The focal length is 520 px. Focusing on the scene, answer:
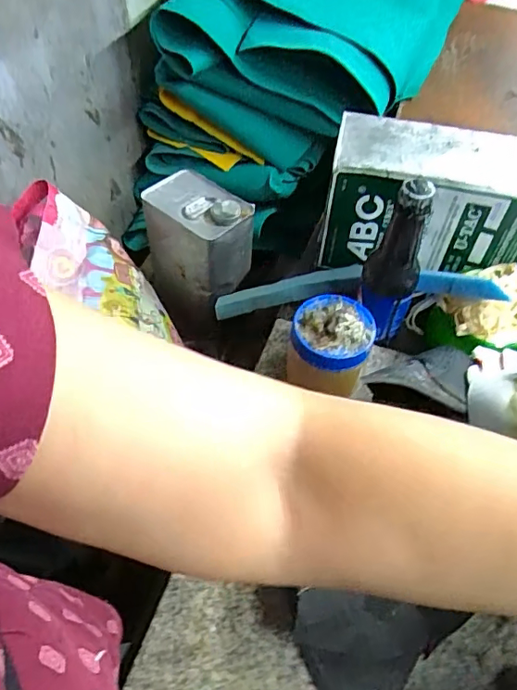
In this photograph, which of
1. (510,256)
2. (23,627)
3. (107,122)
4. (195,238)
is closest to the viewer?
(23,627)

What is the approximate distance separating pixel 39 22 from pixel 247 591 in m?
0.767

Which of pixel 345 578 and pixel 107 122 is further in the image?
pixel 107 122

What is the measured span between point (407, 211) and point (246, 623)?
1.172ft

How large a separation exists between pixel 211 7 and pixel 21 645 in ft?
2.995

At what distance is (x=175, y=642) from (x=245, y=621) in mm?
54

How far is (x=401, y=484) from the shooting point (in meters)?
0.202

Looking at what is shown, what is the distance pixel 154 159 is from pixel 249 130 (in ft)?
0.714

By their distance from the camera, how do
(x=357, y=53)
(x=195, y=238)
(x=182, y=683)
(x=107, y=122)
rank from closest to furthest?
1. (x=182, y=683)
2. (x=195, y=238)
3. (x=357, y=53)
4. (x=107, y=122)

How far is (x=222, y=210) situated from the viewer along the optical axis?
30.44 inches

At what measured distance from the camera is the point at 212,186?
2.704 ft

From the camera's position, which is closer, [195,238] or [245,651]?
[245,651]

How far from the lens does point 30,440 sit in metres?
0.152

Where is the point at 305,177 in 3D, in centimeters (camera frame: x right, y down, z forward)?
(8.6, -30.7, 95.0)

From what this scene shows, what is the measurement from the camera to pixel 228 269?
2.689 ft

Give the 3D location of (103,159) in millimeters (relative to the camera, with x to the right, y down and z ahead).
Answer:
(-292, -350, 974)

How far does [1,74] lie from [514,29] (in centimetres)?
97.8

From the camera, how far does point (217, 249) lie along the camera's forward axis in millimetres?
765

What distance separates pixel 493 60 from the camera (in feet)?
3.149

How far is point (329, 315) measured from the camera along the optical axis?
0.458m

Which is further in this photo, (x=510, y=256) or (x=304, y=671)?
(x=510, y=256)

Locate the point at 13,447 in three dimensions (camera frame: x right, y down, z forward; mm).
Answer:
(-71, 30, 150)

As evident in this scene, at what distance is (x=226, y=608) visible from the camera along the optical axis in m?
0.402
